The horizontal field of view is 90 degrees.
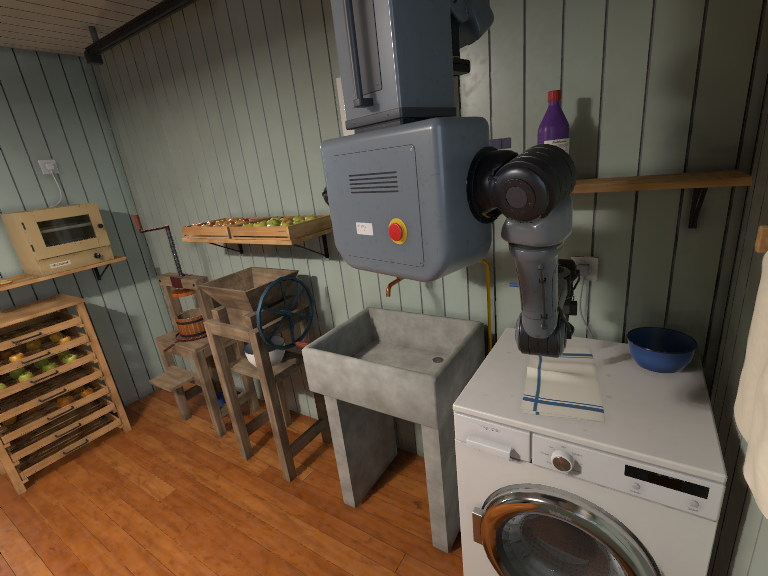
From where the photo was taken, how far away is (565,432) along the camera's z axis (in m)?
0.950

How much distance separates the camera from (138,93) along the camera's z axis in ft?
7.814

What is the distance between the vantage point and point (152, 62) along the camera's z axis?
7.270ft

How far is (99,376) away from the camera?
2.427 meters

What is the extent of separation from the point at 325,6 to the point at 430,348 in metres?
1.487

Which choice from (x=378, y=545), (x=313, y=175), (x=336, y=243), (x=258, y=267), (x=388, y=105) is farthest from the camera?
(x=258, y=267)

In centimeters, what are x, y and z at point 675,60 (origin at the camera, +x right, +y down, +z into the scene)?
(79.1, -61.7, 104.8)

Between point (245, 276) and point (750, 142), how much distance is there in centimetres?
204.9

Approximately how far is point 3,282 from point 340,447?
206.9cm

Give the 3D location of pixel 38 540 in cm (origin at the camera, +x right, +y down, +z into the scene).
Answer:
(-165.0, 120.6, 184.5)

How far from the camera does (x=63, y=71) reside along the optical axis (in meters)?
2.435

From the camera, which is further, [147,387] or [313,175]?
[147,387]

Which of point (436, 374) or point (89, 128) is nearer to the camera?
point (436, 374)

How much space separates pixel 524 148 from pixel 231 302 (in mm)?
1436

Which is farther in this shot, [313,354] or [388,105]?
[313,354]

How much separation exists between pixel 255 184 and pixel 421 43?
1.639m

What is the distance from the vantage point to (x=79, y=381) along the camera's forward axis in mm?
2339

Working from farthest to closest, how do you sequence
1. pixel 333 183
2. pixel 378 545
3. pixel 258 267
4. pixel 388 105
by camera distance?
pixel 258 267, pixel 378 545, pixel 333 183, pixel 388 105

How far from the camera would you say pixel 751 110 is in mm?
1002

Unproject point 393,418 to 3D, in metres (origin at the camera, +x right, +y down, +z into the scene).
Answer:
(0.052, 0.711, 2.103)

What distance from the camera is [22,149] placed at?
7.557ft

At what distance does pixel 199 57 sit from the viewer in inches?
78.85

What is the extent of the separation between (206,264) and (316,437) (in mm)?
1344
